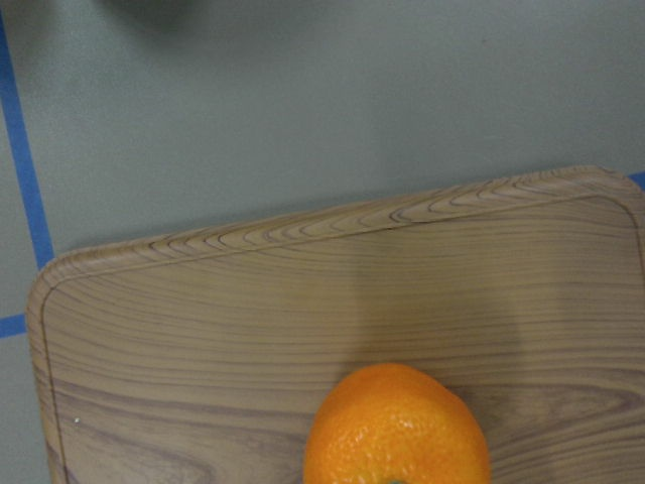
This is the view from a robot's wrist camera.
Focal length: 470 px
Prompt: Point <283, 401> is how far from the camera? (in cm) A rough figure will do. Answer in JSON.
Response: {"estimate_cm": 22}

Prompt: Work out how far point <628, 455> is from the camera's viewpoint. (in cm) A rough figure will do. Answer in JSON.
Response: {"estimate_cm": 20}

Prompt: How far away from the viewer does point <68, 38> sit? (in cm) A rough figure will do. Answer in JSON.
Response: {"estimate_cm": 24}

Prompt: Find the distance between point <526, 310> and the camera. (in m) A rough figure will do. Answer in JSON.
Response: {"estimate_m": 0.21}

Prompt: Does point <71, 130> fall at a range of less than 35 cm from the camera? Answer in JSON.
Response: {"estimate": true}

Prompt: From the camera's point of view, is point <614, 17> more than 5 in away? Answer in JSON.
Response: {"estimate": true}

